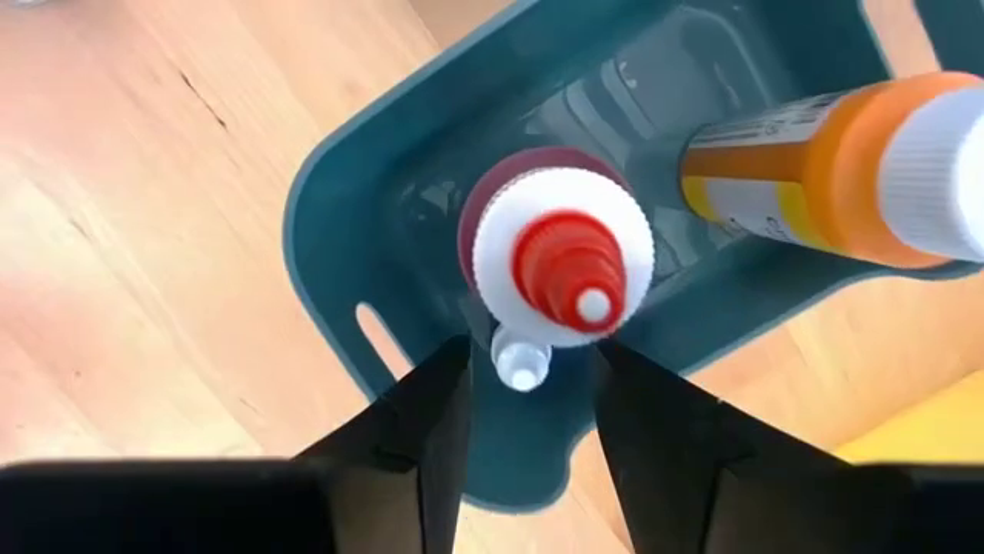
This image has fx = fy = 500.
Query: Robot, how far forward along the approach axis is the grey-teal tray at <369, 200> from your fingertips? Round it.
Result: 2 inches
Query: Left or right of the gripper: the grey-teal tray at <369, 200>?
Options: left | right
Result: left
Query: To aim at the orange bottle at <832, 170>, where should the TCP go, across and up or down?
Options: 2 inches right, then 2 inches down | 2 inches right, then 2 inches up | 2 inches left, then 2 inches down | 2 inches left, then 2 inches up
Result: 2 inches right, then 2 inches up
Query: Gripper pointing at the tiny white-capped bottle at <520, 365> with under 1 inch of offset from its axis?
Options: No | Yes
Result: Yes
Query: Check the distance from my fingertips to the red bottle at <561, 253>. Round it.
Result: 2 inches
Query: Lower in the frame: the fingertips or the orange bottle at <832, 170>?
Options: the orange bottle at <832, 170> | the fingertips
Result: the fingertips
